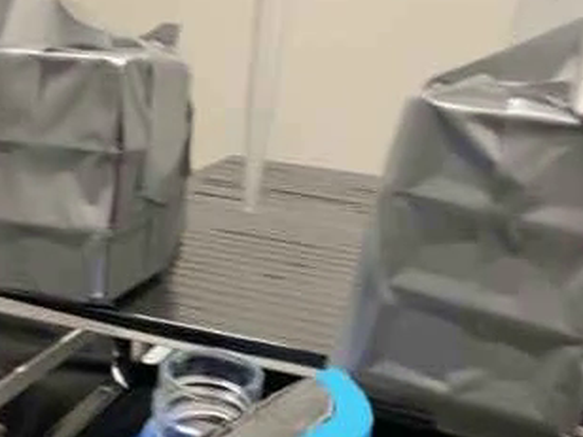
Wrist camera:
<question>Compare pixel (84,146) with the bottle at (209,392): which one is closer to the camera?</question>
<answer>Looks like the bottle at (209,392).</answer>
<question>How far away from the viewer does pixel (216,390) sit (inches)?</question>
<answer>It's 10.7 in away.</answer>
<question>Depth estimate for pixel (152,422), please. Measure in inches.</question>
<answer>Pixel (152,422) sits about 10.6 in away.</answer>
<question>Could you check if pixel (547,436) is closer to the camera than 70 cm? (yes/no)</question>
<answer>Yes</answer>
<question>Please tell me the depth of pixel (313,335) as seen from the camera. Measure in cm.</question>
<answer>I'd estimate 37.7 cm.</answer>
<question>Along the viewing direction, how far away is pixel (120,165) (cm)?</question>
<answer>36.1 cm or so.</answer>
